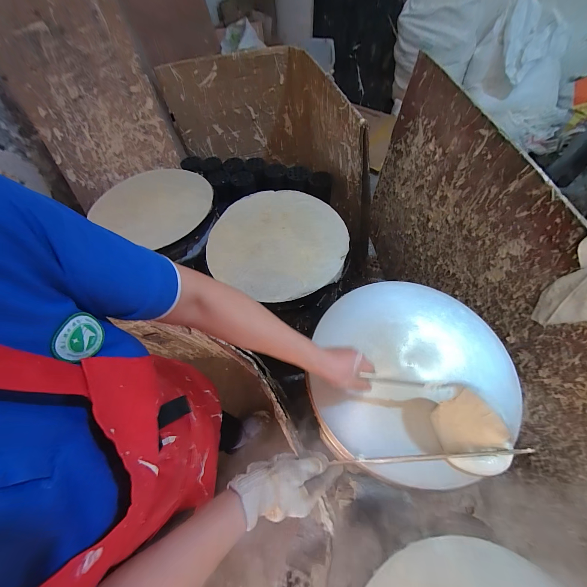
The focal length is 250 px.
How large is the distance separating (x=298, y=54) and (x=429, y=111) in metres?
0.60

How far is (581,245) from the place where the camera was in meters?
0.47

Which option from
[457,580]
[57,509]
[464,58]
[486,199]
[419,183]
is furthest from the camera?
[464,58]

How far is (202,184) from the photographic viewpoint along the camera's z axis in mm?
833

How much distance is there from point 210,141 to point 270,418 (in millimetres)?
1475

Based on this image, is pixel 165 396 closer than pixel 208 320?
No

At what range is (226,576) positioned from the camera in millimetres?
1000

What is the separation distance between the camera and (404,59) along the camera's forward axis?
1921mm

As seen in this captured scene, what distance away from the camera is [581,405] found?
509 millimetres

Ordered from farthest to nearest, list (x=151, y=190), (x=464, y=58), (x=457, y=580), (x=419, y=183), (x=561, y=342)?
(x=464, y=58) > (x=419, y=183) > (x=151, y=190) > (x=561, y=342) > (x=457, y=580)

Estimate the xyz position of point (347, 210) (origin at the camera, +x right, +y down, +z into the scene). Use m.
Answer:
(0.271, -0.415, 1.264)

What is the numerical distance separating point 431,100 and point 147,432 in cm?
123.9

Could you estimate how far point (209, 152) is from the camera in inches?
55.34

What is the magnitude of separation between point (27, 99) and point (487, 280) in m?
2.02

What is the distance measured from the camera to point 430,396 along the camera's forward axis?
445 mm

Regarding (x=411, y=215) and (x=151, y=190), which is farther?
(x=411, y=215)

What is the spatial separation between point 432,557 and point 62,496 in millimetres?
470

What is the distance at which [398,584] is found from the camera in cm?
35.2

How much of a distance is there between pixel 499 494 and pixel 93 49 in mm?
2132

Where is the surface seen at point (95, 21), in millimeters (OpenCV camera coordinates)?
(-784, -1076, 1002)

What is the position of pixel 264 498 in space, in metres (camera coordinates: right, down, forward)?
(-0.039, 0.276, 0.340)

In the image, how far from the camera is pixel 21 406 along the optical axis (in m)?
0.19

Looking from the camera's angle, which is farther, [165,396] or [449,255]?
[449,255]
